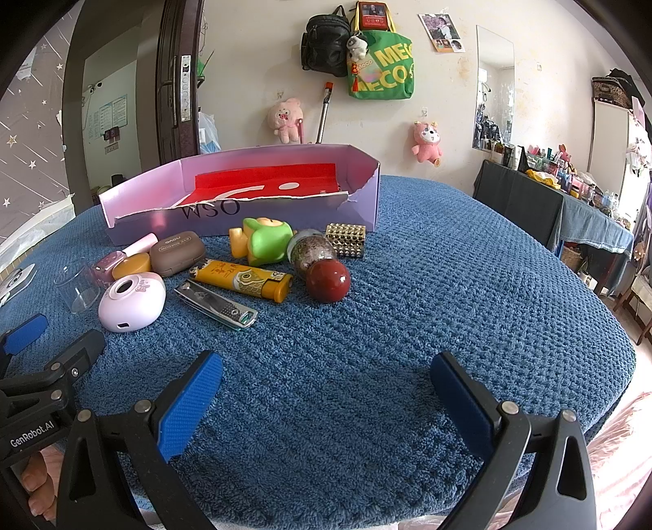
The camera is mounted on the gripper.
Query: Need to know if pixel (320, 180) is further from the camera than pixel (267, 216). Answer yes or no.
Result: Yes.
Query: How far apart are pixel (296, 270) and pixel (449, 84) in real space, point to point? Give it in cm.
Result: Around 145.6cm, point to point.
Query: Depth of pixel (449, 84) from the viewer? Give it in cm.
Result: Approximately 89.8cm.
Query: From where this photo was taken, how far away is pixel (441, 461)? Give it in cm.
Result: Roughly 7.0cm from the viewpoint.
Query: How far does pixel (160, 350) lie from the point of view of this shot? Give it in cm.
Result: Roughly 11.0cm from the viewpoint.
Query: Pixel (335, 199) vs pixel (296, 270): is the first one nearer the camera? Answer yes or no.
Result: No.
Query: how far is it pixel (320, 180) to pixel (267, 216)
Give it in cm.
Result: Straight line: 20.3cm.
